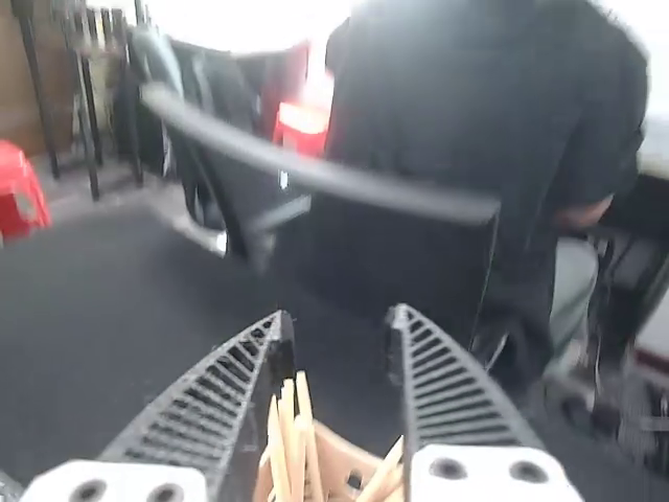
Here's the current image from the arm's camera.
The range offset of point (35, 31) beyond point (73, 406) is 154.7cm.
The segment joining point (119, 150) and point (319, 360) has a length of 218.7cm.
Looking at point (319, 360) and point (82, 398), what sits nearer the lens is point (82, 398).
The distance from the camera to point (119, 150) is 228.5cm.
The camera sees point (586, 54) at a depth of 49.7cm.
